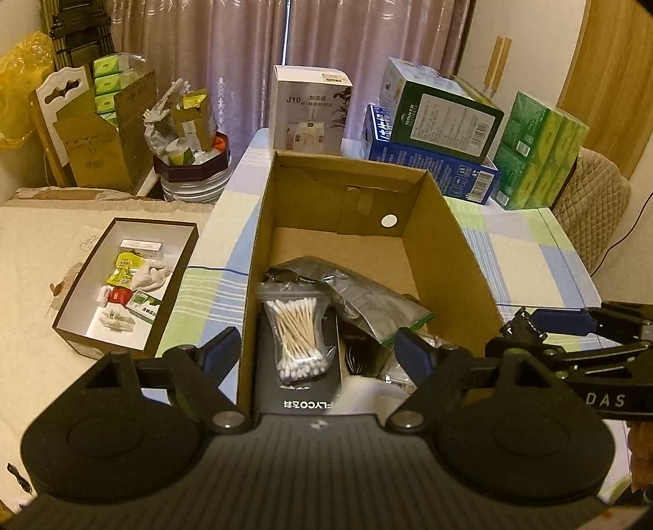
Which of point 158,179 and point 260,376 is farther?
point 158,179

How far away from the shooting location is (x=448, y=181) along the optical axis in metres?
0.565

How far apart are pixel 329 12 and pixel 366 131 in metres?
0.962

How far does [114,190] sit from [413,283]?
3.364 feet

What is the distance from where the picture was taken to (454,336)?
0.298 meters

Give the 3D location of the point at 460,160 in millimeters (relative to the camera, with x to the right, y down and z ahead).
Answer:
(277, -191, 530)

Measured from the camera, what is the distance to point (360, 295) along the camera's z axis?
28.1cm

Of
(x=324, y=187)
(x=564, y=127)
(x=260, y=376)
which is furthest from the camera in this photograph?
(x=564, y=127)

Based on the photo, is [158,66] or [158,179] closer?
[158,179]

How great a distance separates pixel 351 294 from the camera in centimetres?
27.8

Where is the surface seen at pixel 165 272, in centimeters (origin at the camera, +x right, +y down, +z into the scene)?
(-36.2, 3.4, 65.7)

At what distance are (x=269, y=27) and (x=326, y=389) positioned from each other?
58.75 inches

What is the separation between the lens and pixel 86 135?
744 millimetres

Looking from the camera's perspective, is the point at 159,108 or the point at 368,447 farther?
the point at 159,108

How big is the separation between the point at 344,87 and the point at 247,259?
1.113 feet

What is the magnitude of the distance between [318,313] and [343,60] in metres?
1.406

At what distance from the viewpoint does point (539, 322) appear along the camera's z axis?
0.190m

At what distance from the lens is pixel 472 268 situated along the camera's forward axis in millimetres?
278

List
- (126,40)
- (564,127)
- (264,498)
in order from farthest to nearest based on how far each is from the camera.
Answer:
(126,40) → (564,127) → (264,498)

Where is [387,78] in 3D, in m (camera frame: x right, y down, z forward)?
(0.157, -0.411, 0.597)

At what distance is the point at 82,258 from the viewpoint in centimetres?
68.9

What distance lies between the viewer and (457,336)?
0.957 feet

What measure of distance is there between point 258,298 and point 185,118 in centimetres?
90.2
